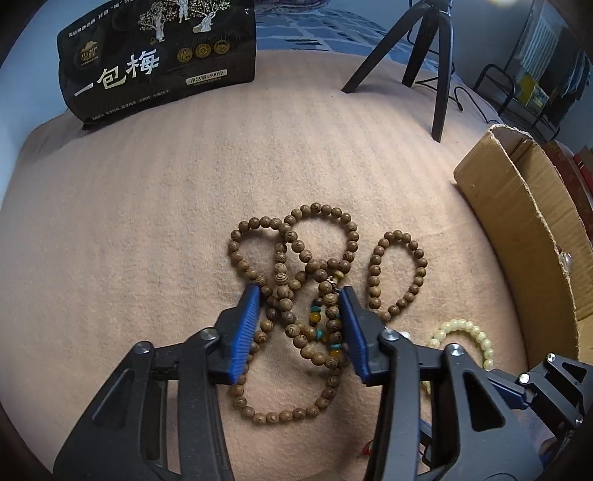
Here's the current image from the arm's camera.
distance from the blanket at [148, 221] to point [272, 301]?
9.9cm
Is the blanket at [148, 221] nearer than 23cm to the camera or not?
yes
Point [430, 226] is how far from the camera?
14.6cm
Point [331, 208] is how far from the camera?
14.1cm
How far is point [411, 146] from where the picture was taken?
18.7cm
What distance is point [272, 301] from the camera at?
11.4cm
